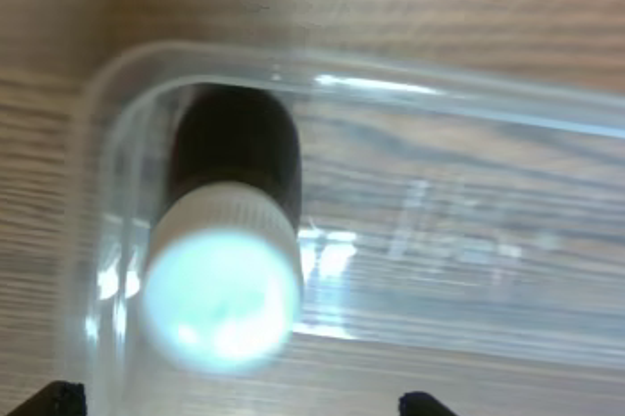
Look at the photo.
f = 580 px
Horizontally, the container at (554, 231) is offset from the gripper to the right.
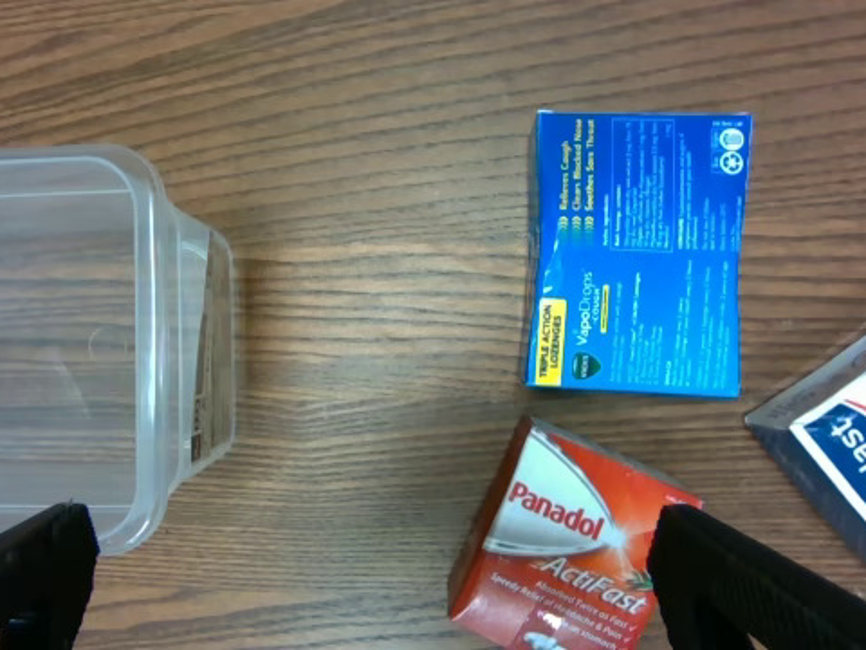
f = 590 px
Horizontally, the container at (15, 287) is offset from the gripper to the left.
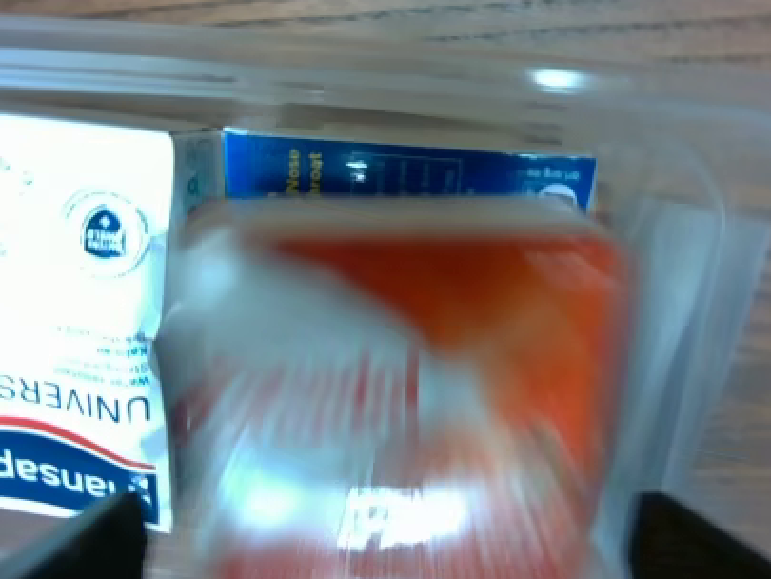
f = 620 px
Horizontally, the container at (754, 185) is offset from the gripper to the right.
